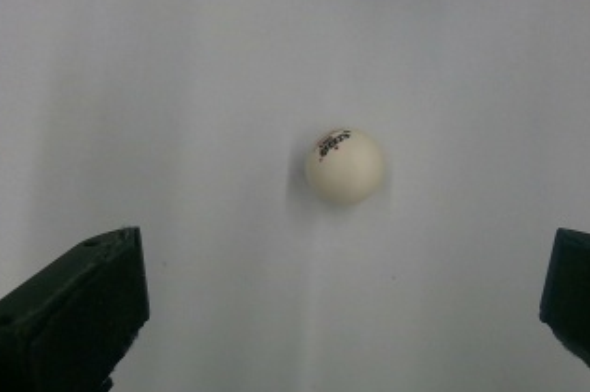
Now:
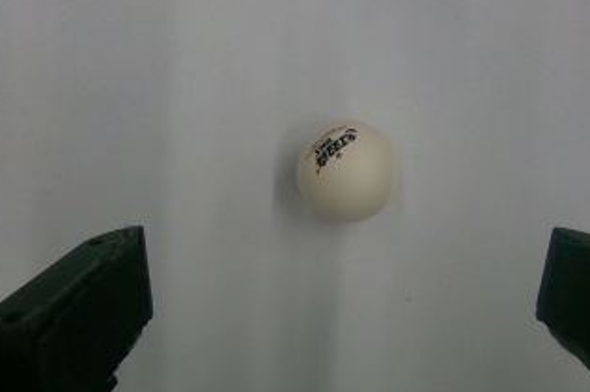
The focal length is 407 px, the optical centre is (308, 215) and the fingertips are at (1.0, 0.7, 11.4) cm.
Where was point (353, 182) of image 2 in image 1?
[350, 168]
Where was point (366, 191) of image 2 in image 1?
[358, 176]
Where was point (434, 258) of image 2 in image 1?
[419, 245]
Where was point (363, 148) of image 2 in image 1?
[356, 144]
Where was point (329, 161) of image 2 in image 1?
[329, 152]
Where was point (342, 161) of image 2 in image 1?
[340, 152]
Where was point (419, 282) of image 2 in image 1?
[406, 265]
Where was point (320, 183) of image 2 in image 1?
[322, 169]
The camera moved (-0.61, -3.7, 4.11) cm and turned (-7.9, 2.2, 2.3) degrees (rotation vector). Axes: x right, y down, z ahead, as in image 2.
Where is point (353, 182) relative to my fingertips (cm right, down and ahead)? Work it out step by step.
Same point in image 1: (350, 168)
Lens distortion: small
Without the rotation = (350, 168) rotated by (7.9, -2.2, -2.3) degrees = (332, 109)
Disparity in y = 109 − 182 = -73 px
Pixels from centre = 109 − 215 = -106 px
Depth = (focal length × move down − pixels from centre × move ahead) ÷ disparity = (407 × (-3.7) − (-106) × 4.11) ÷ (-73) = (-1505.9 − (-435.66)) ÷ (-73) = -1070.24 ÷ (-73) = 14.7 cm
Right of the camera = (x − centre x) × depth ÷ focal length = (353 − 308) × 14.7 ÷ 407 = 1.6 cm
Down from the camera = (y − centre y) × depth ÷ focal length = (182 − 215) × 14.7 ÷ 407 = -1.2 cm
From the fingertips = (right, down, depth) − fingertips = (1.6, -1.2, 14.7) − (1.0, 0.7, 11.4) = (0.6, -1.9, 3.3) cm
Between the fingers? no
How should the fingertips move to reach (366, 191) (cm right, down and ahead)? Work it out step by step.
Same point in image 1: (358, 176)
Lens distortion: small
Without the rotation = (358, 176) rotated by (7.9, -2.2, -2.3) degrees = (340, 117)
Disparity in y = 117 − 191 = -74 px
Pixels from centre = 117 − 215 = -98 px
Depth = (focal length × move down − pixels from centre × move ahead) ÷ disparity = (407 × (-3.7) − (-98) × 4.11) ÷ (-74) = (-1505.9 − (-402.78)) ÷ (-74) = -1103.12 ÷ (-74) = 14.9 cm
Right of the camera = (x − centre x) × depth ÷ focal length = (366 − 308) × 14.9 ÷ 407 = 2.1 cm
Down from the camera = (y − centre y) × depth ÷ focal length = (191 − 215) × 14.9 ÷ 407 = -0.9 cm
From the fingertips = (right, down, depth) − fingertips = (2.1, -0.9, 14.9) − (1.0, 0.7, 11.4) = (1.1, -1.6, 3.5) cm
Between the fingers? no
